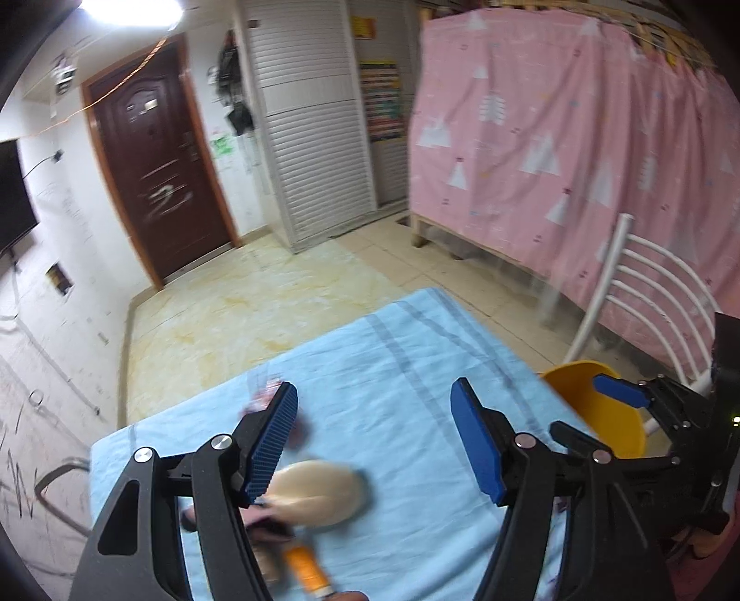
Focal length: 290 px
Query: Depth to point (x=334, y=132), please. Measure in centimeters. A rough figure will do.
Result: Around 161 cm.
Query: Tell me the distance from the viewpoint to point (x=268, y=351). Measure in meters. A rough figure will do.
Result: Roughly 1.33 m.
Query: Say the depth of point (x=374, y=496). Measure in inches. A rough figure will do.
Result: It's about 8 in away.
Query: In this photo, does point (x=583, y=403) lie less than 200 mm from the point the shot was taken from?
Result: no
